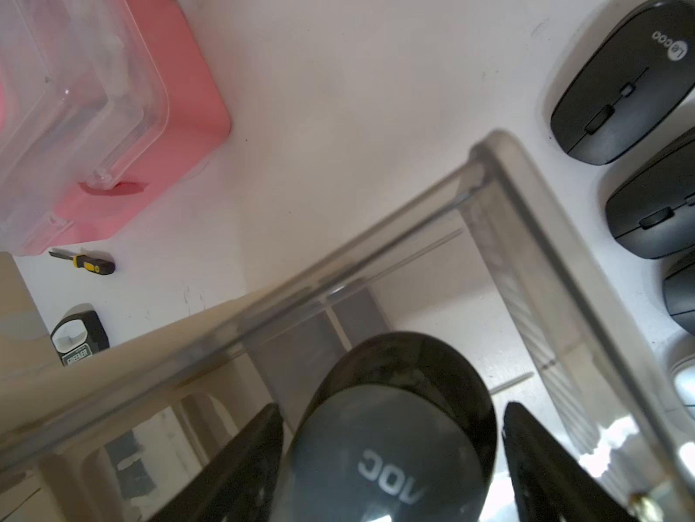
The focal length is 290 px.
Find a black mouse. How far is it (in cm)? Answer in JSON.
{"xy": [648, 64], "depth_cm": 17.1}
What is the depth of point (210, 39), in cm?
28.7
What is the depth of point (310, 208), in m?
0.280
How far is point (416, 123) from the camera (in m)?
0.241
